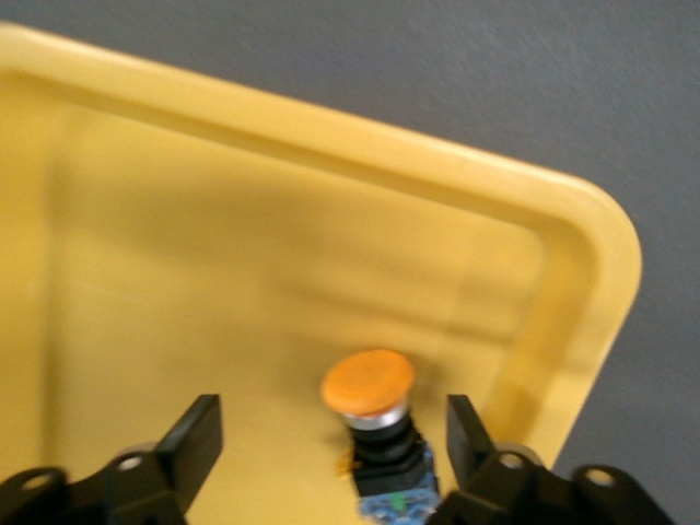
Question: Please tell me the depth of the surface at x=525, y=374 as seen from the camera. Answer in cm.
Answer: 18.0 cm

Question: How far does the surface at x=440, y=44 lie from the point of view of this shot, in cm?
Answer: 16.0 cm

Question: Pick the nearer of the surface at x=203, y=318 and the surface at x=680, y=74.
Answer: The surface at x=680, y=74

Question: Give the depth of the surface at x=681, y=413 relative to the camera. Answer in cm.
Answer: 19.3 cm

Question: Please report the distance between the lens and the surface at x=20, y=255. Answer in cm.
Answer: 18.5 cm

Question: What's the camera depth reading for the surface at x=212, y=371, in cm?
Answer: 20.5 cm

Question: Calculate the distance from the surface at x=203, y=318 to the surface at x=440, y=44. Answer in cm.
Answer: 15.5 cm

Question: For the log: distance between the surface at x=681, y=413 and the surface at x=525, y=374, in cm?
Answer: 8.2 cm

